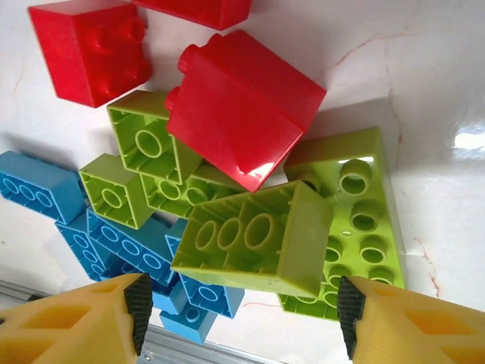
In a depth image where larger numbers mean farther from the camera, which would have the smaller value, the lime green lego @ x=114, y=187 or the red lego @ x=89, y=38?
The red lego
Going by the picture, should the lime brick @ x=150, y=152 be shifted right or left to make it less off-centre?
Right
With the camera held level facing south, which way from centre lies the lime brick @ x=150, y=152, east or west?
East
